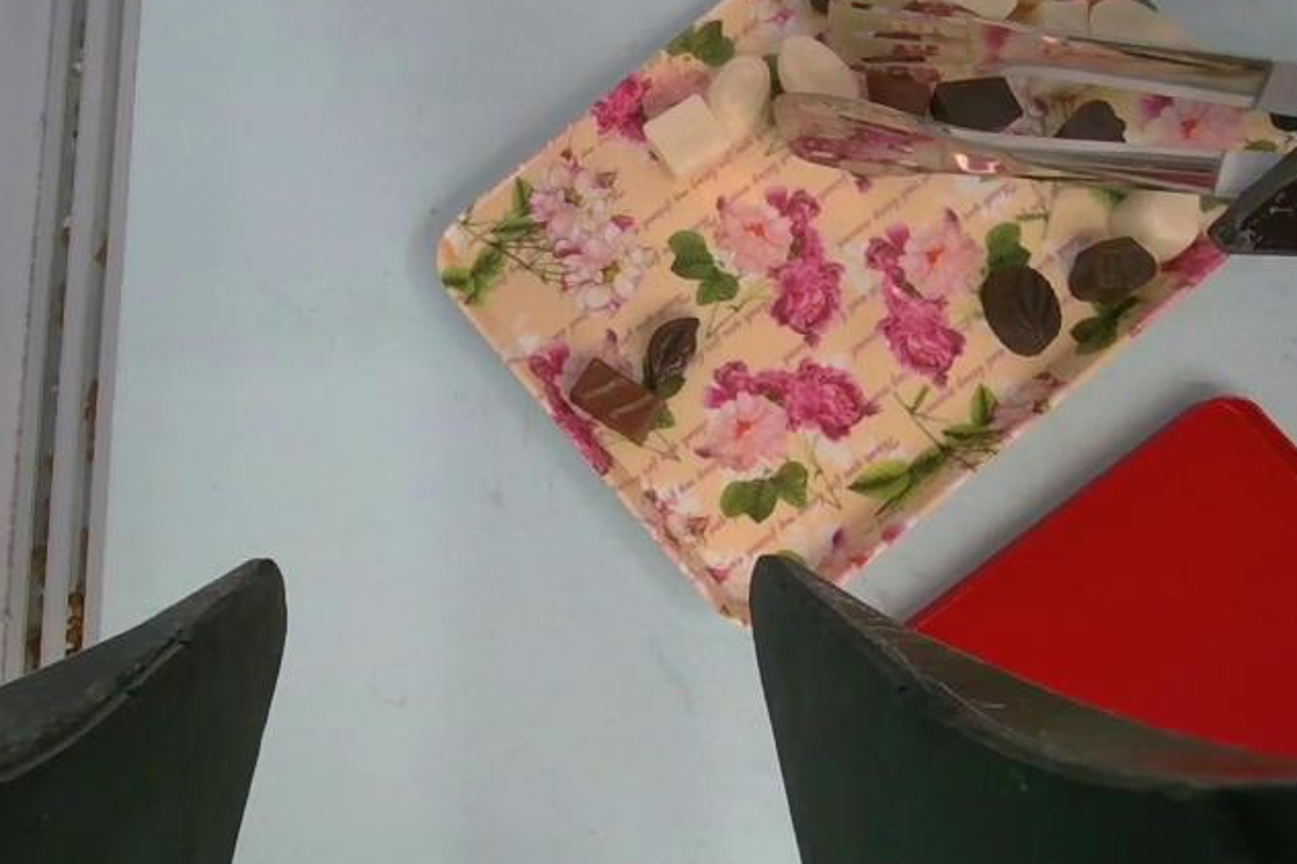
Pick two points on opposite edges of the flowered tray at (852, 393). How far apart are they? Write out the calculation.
True size ≈ 21.5 cm
Opposite edges: (653, 59), (988, 458)
Size in the image = sqrt((988 - 653)^2 + (458 - 59)^2) = 521 px
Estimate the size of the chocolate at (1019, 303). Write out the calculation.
True size ≈ 3.7 cm
Opposite edges: (1001, 268), (1044, 352)
Size in the image = sqrt((1044 - 1001)^2 + (352 - 268)^2) = 94 px
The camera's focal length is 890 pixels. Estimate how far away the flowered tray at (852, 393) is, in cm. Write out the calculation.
Depth = focal length * true size / size in the image = 890 * 21.5 / 521 = 36.7 cm
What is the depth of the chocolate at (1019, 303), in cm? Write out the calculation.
Depth = focal length * true size / size in the image = 890 * 3.7 / 94 = 35.0 cm
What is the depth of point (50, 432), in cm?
41.2
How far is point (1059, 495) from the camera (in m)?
0.349
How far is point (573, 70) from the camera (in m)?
0.389
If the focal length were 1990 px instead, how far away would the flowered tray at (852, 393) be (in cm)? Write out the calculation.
Depth = focal length * true size / size in the image = 1990 * 21.5 / 521 = 82.1 cm
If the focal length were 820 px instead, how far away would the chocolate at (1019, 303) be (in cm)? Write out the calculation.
Depth = focal length * true size / size in the image = 820 * 3.7 / 94 = 32.3 cm
